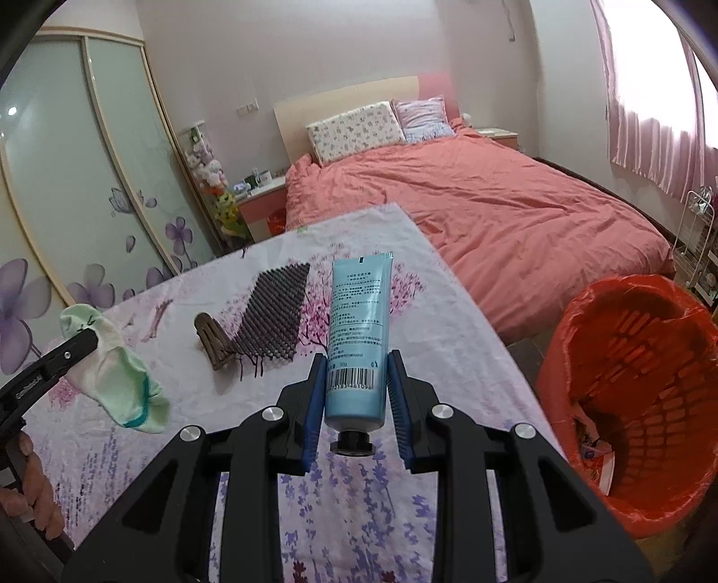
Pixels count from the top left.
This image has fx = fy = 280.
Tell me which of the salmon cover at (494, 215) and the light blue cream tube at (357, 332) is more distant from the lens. It's the salmon cover.
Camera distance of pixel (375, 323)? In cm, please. The camera is 11.7 cm from pixel (375, 323).
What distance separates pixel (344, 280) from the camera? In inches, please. The camera is 5.4 in from pixel (344, 280).
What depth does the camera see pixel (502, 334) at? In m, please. Roughly 0.530 m.
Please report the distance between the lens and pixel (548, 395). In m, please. Maybe 0.165 m.
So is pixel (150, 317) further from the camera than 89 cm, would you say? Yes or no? No.
